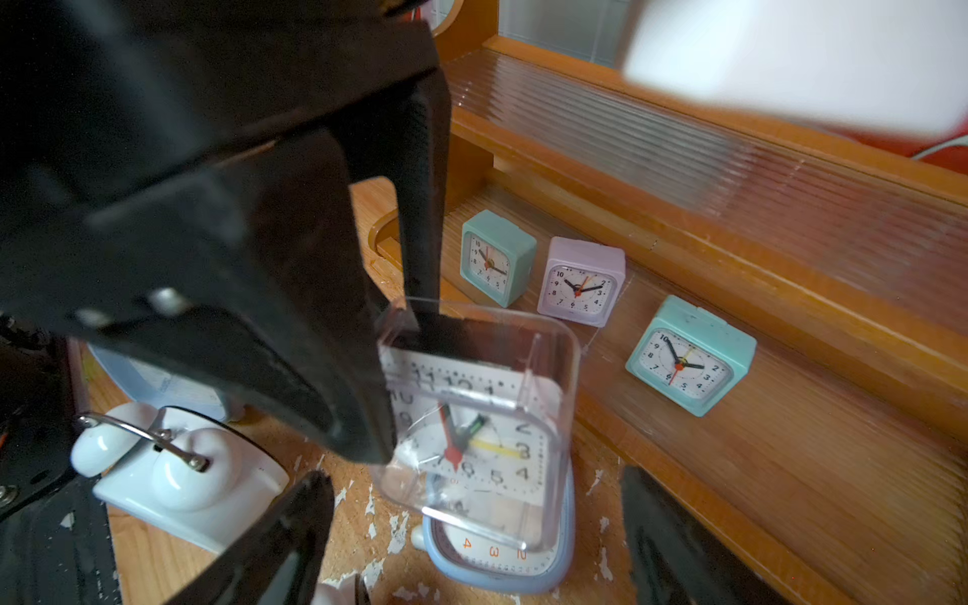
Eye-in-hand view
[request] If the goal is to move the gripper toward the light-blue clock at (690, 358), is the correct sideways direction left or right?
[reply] right
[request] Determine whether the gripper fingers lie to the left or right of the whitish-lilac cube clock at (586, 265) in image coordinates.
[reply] left
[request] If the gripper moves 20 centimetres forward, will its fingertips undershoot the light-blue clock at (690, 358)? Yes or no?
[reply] no
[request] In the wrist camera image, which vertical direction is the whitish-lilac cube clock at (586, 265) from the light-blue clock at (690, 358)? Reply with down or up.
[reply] up
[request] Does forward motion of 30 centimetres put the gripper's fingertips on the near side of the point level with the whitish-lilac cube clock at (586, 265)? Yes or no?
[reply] no
